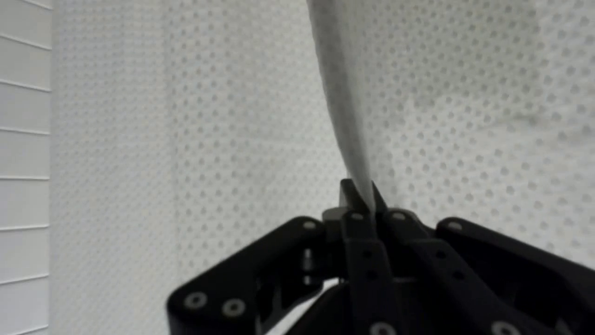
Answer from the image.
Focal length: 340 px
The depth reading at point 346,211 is 134 mm.
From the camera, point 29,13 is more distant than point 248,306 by 528 mm.
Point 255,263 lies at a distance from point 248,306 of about 15 mm.
